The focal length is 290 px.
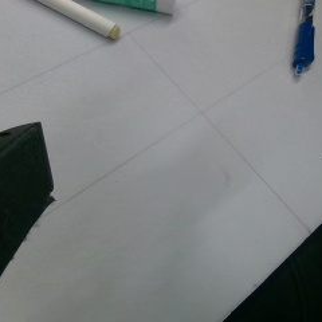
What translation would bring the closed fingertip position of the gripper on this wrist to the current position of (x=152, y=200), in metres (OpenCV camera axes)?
(-0.015, 0.029, 0.074)

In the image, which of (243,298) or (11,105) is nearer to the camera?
(243,298)

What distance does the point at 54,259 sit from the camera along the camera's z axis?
0.165 m

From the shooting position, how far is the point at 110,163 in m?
0.190

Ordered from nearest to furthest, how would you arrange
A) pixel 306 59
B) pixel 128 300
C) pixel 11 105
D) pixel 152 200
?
pixel 128 300 < pixel 152 200 < pixel 11 105 < pixel 306 59

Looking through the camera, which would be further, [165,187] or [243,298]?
[165,187]

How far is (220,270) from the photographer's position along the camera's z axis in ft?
0.548

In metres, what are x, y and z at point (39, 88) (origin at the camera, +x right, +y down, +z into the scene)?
(-0.086, -0.052, 0.210)

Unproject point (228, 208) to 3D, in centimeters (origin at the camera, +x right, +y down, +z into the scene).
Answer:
(4.3, 3.0, 18.2)

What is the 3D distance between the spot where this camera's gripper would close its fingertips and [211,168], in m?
0.089

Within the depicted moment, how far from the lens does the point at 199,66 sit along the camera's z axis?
0.226m

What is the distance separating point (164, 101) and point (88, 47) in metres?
0.075

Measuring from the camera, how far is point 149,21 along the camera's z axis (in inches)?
9.57

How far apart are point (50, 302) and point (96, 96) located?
5.25 inches

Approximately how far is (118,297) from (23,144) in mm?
113

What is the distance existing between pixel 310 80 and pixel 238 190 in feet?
0.385

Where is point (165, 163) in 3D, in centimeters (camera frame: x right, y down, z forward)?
(0.3, 0.1, 19.2)

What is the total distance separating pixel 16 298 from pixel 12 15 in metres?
0.209

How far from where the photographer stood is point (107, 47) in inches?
9.00

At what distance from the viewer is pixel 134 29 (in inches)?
9.38

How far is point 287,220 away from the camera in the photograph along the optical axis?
7.14 inches

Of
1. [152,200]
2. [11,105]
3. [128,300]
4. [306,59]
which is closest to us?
[128,300]

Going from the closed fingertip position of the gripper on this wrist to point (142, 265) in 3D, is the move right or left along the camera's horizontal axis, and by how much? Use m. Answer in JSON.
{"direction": "left", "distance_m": 0.020}

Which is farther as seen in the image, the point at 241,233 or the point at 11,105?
the point at 11,105

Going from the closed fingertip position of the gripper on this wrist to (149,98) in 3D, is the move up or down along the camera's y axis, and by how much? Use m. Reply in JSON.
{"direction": "up", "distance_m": 0.041}

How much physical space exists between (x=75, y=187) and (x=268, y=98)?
6.05 inches

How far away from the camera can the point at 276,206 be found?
185 millimetres
